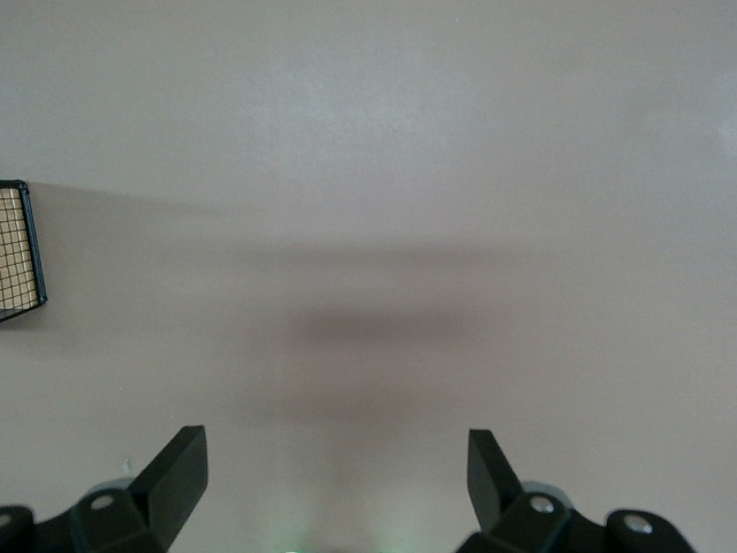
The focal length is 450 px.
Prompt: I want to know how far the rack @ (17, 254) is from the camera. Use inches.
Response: It's roughly 21.2in from the lens.

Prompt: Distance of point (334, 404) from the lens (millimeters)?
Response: 617mm or so.

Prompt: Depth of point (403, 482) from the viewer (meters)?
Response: Close to 0.649m.

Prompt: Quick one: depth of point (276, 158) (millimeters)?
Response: About 539mm.

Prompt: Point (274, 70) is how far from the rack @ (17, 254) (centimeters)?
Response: About 38.3cm.

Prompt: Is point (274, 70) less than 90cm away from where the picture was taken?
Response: Yes.

